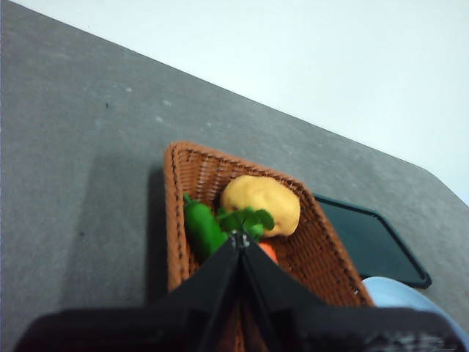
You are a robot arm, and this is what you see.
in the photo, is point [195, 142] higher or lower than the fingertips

Higher.

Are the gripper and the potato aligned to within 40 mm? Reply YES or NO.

NO.

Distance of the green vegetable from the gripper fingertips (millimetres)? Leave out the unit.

176

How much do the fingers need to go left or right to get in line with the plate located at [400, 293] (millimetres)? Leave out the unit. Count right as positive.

206

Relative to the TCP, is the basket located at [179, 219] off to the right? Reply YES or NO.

NO.

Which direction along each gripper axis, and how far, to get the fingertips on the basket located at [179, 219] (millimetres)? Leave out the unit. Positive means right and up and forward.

-50, -60, 134

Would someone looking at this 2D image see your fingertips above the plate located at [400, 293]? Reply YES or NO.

YES.

